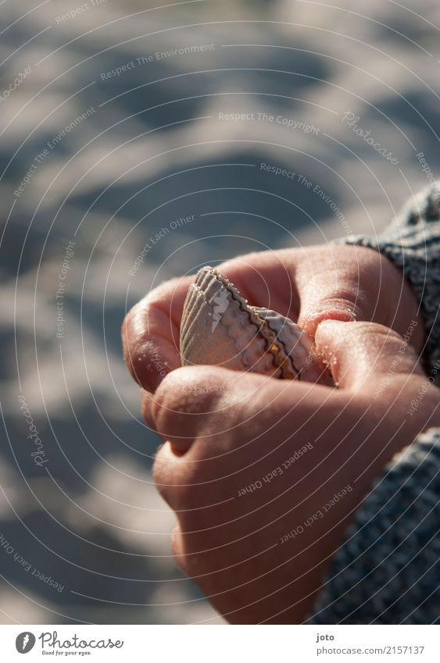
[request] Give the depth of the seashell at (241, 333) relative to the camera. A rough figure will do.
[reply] About 23 cm.
